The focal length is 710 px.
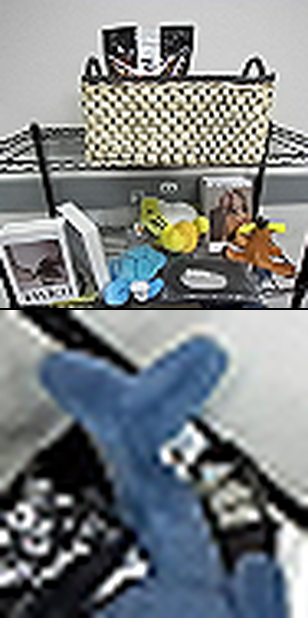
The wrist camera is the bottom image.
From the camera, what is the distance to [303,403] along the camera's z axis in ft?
2.843

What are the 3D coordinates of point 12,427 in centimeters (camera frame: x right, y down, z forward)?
(-16.1, -4.0, 80.5)

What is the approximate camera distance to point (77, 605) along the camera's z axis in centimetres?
55.3

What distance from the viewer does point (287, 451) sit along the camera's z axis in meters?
0.932

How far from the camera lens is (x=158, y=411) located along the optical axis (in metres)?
0.585

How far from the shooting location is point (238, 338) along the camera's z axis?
761mm

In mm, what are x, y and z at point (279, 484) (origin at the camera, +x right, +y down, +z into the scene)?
(170, 29, 972)

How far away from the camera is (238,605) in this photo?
563 millimetres

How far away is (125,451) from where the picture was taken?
585mm

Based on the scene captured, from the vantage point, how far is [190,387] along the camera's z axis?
1.934 feet

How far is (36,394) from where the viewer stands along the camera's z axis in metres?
0.776
